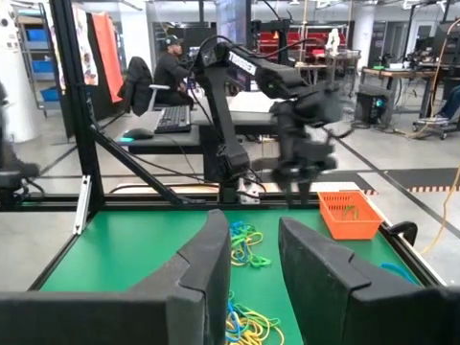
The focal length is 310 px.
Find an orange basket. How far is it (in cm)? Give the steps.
Pixel: (351, 228)
Edge pixels: (322, 215), (378, 215)
Size in the image = 378 - 322 = 56 px
True size ≈ 12.7 cm
Distance = focal length * true size / size in the image = 310 * 12.7 / 56 = 70.3 cm
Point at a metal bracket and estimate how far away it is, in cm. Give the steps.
Pixel: (86, 183)
Edge pixels: (77, 234), (88, 175)
Size in the image = sqrt((88 - 77)^2 + (234 - 175)^2) = 60 px
True size ≈ 14.7 cm
Distance = focal length * true size / size in the image = 310 * 14.7 / 60 = 76.0 cm
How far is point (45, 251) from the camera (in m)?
2.089
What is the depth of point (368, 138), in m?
4.165
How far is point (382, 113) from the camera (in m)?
4.524
